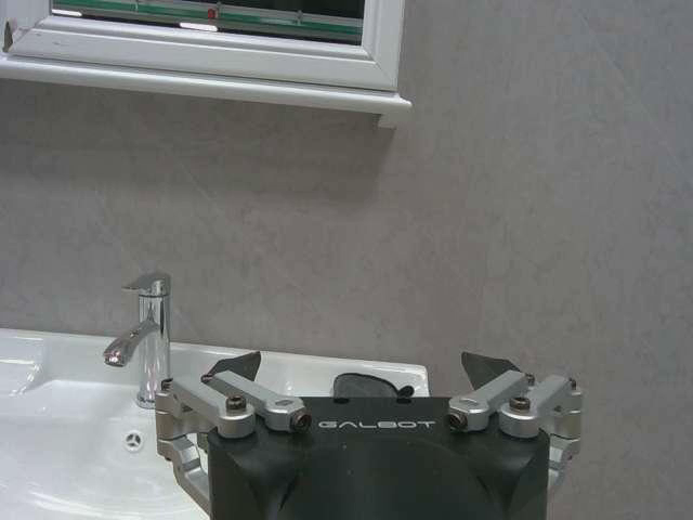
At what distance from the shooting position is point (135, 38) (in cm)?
50.8

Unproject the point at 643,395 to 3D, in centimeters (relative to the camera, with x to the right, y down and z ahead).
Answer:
(50.4, 22.1, 70.0)

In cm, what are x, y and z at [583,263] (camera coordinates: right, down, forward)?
(38.6, 0.0, 67.2)

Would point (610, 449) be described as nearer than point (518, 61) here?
No

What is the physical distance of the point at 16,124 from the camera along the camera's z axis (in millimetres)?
632

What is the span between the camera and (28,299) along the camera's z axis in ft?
2.190

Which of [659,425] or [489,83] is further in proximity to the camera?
[659,425]

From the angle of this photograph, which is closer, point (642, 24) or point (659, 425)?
point (642, 24)

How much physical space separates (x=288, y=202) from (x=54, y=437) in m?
0.454

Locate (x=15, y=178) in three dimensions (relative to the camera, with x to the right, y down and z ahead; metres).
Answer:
(-0.501, -0.132, 0.642)

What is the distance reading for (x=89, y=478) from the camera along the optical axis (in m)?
0.552

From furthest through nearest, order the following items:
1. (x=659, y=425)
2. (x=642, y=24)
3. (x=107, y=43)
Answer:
(x=659, y=425), (x=642, y=24), (x=107, y=43)

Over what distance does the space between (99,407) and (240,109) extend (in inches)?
18.78

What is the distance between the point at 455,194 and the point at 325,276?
0.785 ft

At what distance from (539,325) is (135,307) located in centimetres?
65.2

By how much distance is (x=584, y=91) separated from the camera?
0.635 m

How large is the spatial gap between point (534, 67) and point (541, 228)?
0.795 feet

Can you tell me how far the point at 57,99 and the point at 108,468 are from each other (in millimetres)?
537

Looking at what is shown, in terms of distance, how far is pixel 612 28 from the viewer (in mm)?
623

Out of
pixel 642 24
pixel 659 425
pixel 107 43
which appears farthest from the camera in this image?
pixel 659 425

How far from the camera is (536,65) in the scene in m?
0.628

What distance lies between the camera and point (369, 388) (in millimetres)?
598

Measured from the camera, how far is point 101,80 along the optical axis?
0.519 meters
